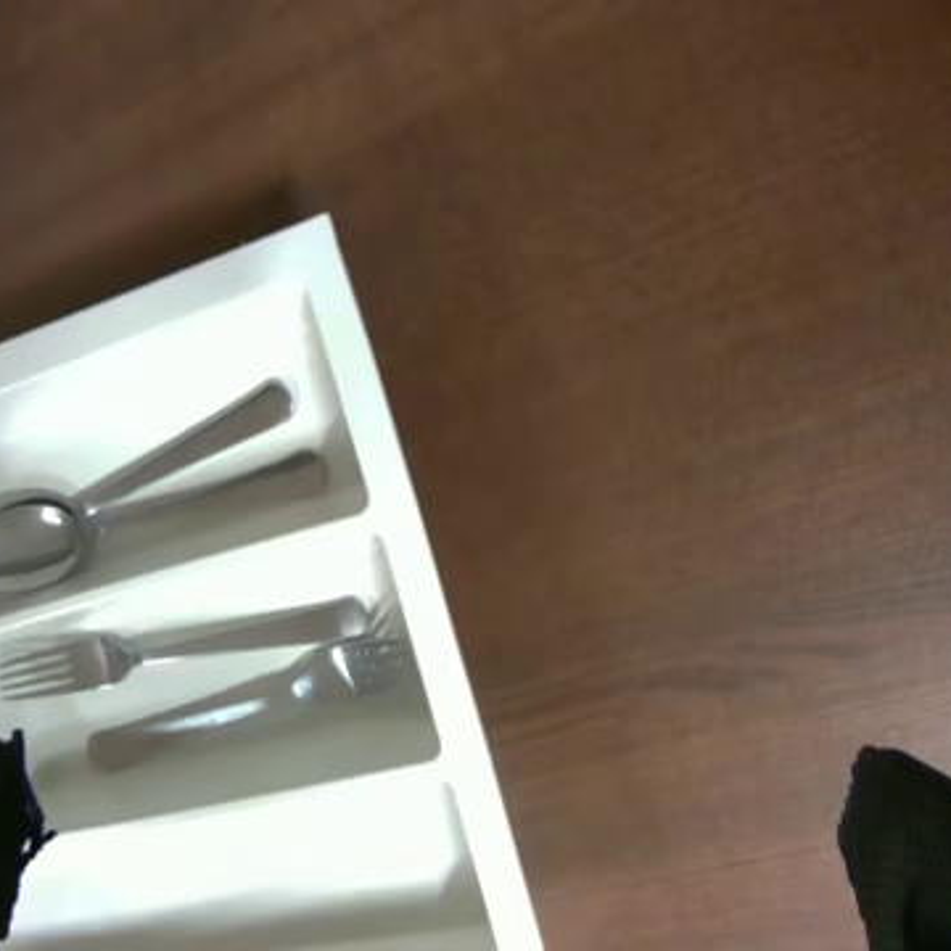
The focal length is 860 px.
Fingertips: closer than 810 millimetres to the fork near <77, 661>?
Yep.
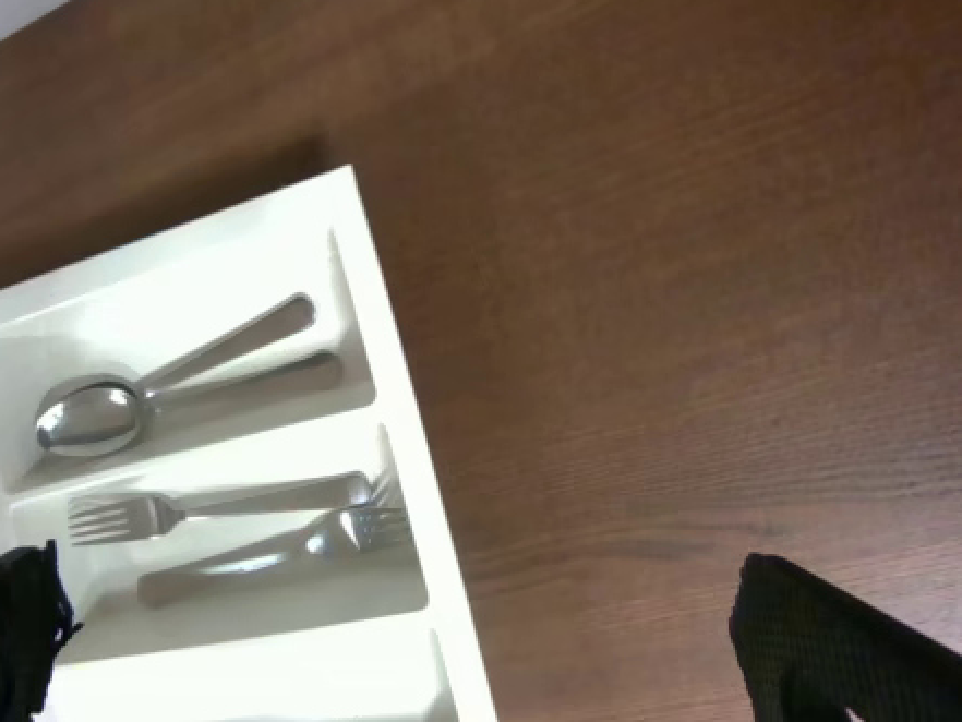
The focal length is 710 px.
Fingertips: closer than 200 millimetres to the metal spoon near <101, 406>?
Nope.
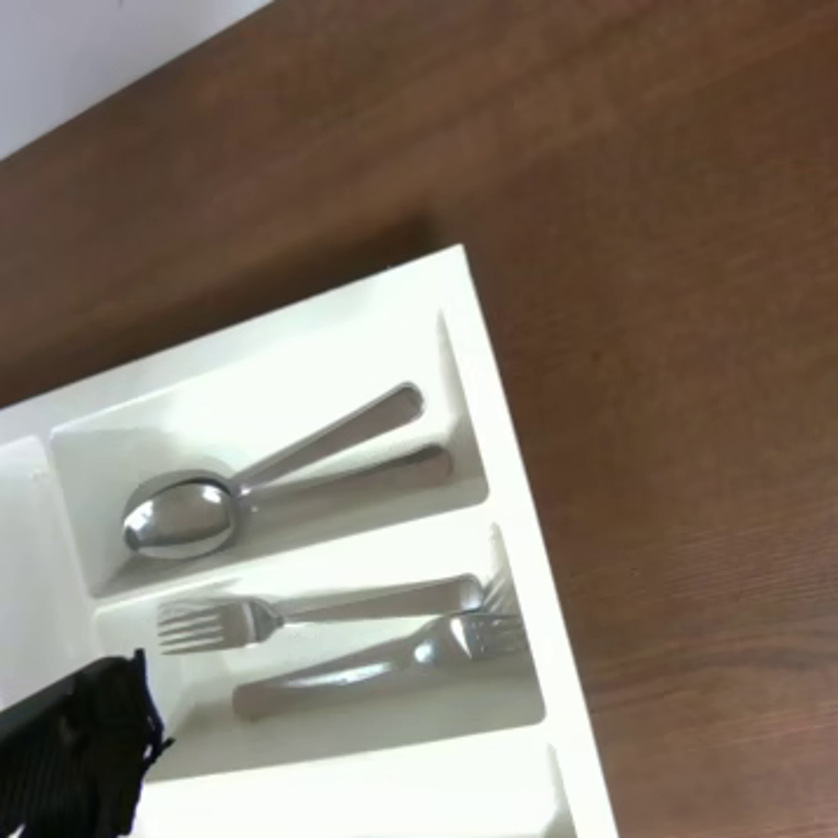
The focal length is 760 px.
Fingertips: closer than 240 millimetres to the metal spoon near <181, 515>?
Nope.
